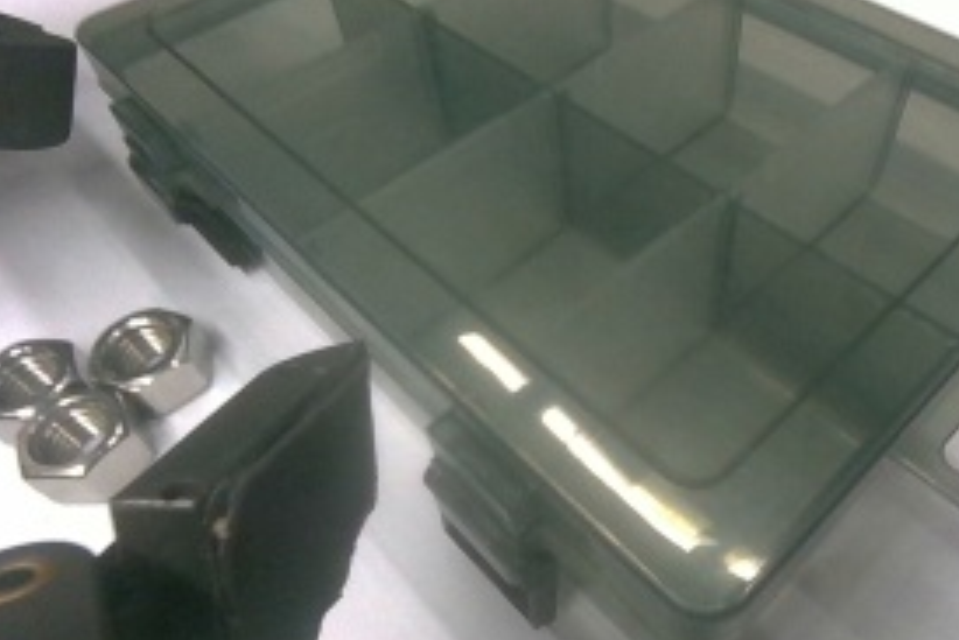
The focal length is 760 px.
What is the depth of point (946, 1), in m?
0.254
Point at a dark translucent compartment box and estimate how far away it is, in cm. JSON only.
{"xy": [673, 201], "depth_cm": 15.7}
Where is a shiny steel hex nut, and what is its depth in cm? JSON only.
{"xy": [152, 358], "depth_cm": 16.5}
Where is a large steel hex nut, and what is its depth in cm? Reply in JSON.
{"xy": [29, 375], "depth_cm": 16.0}
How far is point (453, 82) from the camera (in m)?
0.194
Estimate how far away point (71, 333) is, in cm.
18.2
